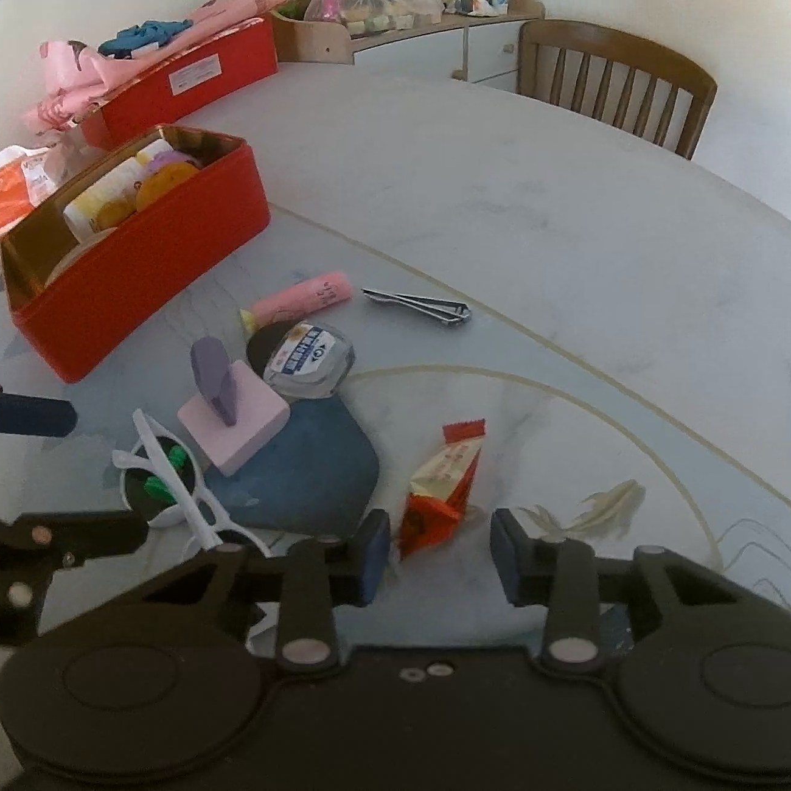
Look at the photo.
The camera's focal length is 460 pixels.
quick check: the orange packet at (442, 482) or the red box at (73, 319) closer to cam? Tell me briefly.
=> It's the orange packet.
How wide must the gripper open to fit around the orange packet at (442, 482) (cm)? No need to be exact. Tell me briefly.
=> I'd say 2 centimetres.
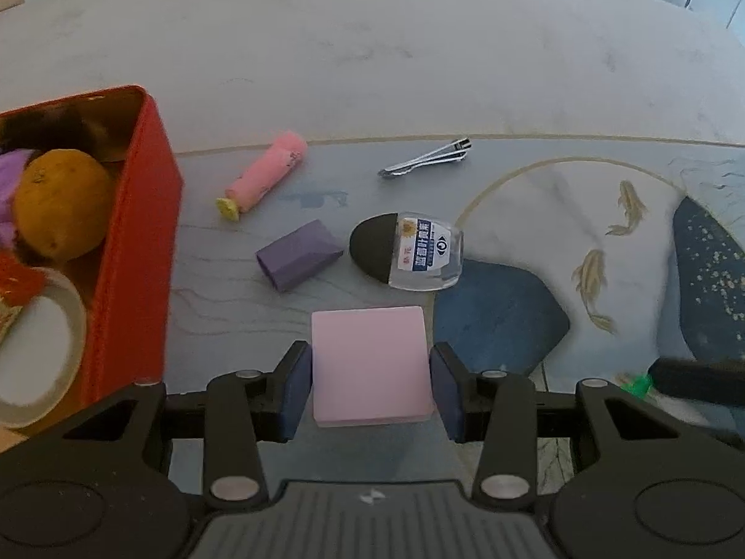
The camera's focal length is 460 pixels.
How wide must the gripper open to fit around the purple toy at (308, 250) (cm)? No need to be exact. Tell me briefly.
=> I'd say 2 centimetres.
